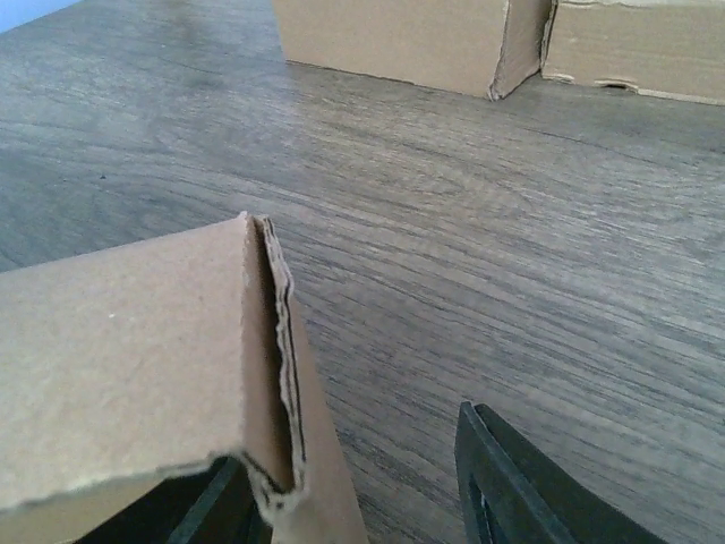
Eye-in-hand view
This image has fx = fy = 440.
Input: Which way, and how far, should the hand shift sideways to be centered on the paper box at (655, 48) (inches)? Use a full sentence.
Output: Laterally, the paper box at (655, 48) lies away from the gripper tips by 6.5 inches to the right.
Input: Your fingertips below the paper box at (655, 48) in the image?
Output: Yes.
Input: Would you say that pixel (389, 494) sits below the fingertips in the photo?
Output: Yes.
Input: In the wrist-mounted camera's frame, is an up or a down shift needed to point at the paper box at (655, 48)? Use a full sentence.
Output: Seen from the hand camera, aiming at the paper box at (655, 48) calls for a shift up.
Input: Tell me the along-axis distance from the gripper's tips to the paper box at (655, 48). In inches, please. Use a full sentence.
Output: The along-axis distance from the fingertips to the paper box at (655, 48) works out to 8.4 inches.
